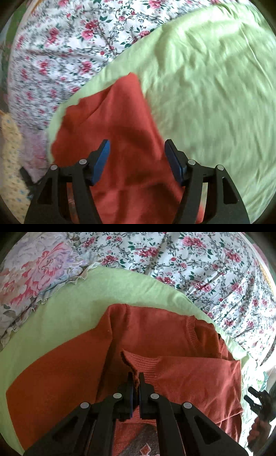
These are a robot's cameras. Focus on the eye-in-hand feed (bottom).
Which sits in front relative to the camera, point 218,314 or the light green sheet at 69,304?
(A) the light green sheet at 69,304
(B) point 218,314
(A)
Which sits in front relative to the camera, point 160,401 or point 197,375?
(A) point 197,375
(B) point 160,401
(B)
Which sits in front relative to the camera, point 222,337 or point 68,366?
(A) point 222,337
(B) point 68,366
(B)
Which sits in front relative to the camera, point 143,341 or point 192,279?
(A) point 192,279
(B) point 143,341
(B)
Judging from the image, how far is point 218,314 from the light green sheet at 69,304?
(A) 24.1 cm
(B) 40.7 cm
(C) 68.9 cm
(B)
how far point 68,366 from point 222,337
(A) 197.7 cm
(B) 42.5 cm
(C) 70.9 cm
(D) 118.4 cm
(B)
